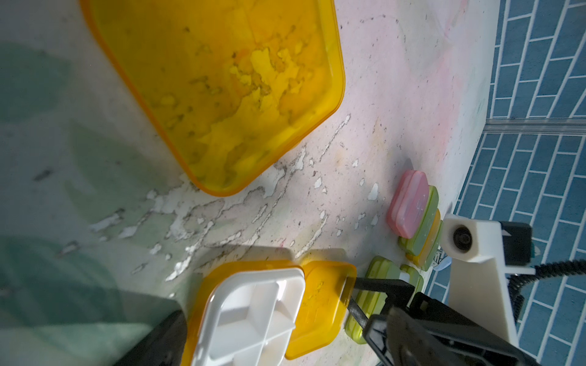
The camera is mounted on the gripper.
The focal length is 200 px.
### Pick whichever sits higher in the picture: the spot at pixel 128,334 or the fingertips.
the fingertips

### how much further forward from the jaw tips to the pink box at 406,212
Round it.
approx. 14 centimeters

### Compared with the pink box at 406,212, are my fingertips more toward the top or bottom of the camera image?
bottom

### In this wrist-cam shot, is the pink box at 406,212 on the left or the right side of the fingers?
right

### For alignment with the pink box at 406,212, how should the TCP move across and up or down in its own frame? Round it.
right: 14 centimeters, then down: 4 centimeters

